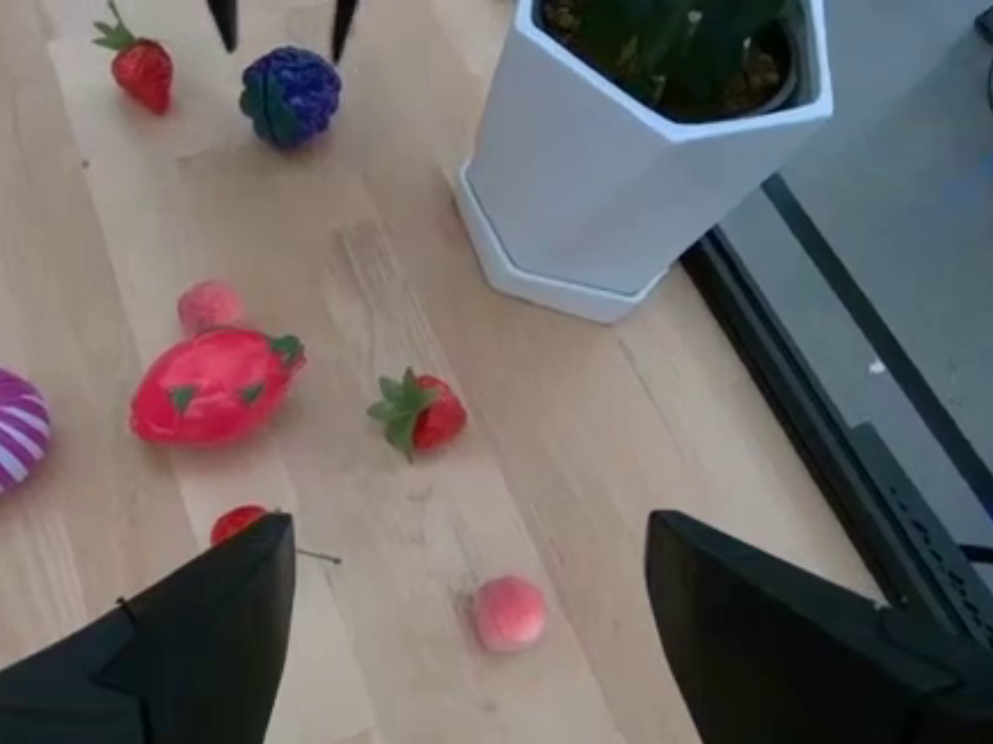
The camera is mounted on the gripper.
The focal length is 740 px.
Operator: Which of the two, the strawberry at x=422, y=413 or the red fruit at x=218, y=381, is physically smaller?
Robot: The strawberry
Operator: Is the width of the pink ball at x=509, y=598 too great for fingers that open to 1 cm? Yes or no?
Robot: Yes
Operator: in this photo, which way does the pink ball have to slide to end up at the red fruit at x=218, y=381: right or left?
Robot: Left
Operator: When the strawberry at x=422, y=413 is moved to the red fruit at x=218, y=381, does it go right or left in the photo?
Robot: Left
